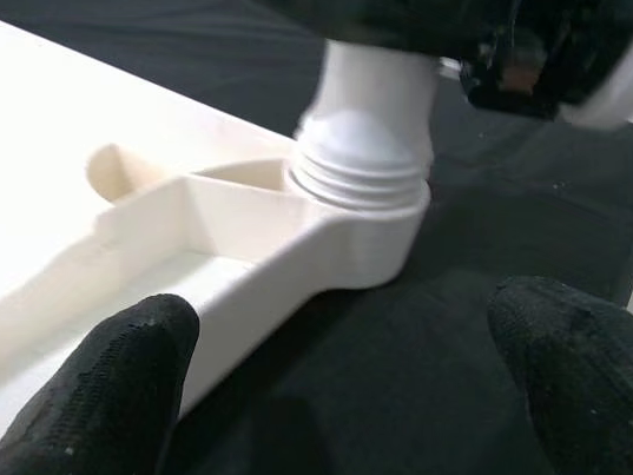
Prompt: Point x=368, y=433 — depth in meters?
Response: 0.145 meters.

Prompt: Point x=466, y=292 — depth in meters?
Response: 0.204 meters.

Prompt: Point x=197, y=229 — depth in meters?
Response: 0.185 meters.

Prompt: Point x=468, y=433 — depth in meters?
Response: 0.148 meters.

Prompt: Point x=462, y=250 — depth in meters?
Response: 0.231 meters.

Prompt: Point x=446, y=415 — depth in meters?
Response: 0.153 meters.

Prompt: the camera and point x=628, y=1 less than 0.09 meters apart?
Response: No.

